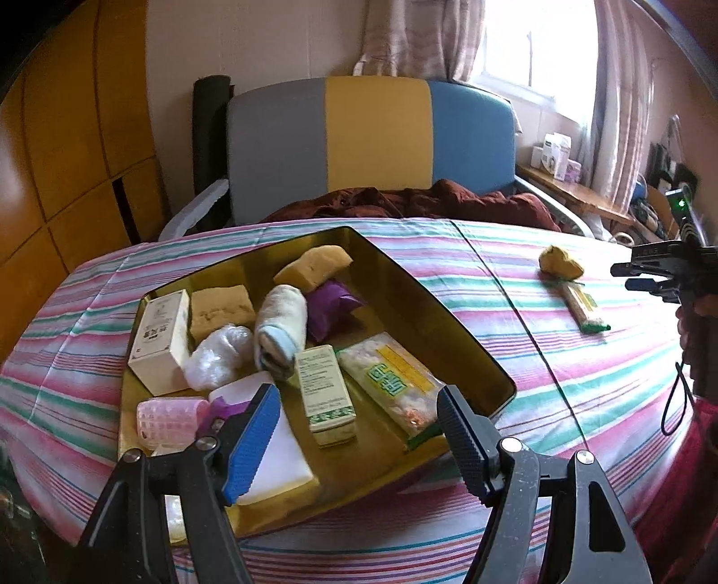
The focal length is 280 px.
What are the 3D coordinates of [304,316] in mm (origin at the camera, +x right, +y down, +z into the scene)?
(-47, 2, 241)

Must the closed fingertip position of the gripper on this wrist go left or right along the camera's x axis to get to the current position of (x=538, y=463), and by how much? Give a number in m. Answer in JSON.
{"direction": "right", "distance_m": 0.054}

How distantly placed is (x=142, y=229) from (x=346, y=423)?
1.269 m

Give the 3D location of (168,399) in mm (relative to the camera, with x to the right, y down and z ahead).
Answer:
(-149, 67, 174)

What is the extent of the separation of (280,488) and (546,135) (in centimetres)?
162.5

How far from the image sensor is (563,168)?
3.008 ft

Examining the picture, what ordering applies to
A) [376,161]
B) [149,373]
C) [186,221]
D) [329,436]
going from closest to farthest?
[329,436]
[149,373]
[186,221]
[376,161]

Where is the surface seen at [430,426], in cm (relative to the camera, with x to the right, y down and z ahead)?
(5.0, 7.7, 17.3)

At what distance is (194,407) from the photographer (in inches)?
6.61

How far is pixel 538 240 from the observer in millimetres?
458

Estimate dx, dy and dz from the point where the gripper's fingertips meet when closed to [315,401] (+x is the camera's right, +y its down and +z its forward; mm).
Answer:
(-27, 23, 45)

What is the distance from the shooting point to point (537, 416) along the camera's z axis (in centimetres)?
19.1

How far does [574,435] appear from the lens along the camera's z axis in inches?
6.67

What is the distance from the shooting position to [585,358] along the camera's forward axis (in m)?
0.238

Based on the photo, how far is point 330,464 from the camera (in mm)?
178

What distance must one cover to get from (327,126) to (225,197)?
46.4cm

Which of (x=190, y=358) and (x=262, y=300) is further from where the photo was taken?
(x=262, y=300)

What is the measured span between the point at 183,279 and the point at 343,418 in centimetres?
24.6

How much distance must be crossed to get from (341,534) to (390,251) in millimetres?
350

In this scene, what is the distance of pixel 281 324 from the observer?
207mm

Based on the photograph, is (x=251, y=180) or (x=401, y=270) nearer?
(x=401, y=270)

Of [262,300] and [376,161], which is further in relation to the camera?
[376,161]

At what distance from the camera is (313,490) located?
162 millimetres

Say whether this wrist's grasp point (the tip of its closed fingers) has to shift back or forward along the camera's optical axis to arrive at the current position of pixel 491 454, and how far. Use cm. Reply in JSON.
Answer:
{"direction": "back", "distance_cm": 6.2}

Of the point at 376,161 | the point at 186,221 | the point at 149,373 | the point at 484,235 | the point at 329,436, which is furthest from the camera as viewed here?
the point at 376,161

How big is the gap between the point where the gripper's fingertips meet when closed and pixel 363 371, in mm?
81

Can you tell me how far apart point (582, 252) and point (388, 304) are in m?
0.494
